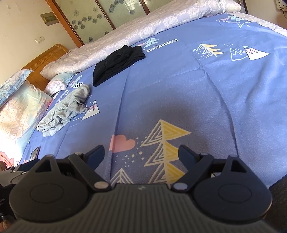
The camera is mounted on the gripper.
Where along the depth axis is point (x=107, y=104), counting from the camera in cm? Digits only. 38.6
camera to point (x=136, y=71) distance pls
Answer in cm. Digits only. 45.3
Camera distance of point (x=82, y=88) in cm? Digits only. 52.2
Work out how far point (x=209, y=123) is from point (x=136, y=71). Answer in cm. Digits only. 33.6
Which is further off, point (x=74, y=114) or point (x=209, y=123)? point (x=74, y=114)
What depth would a depth sensor at the camera report for point (x=245, y=123) in cm? Digits only. 15.2
In this picture, how far from the camera is point (x=215, y=122) in cm? Digits only. 18.3
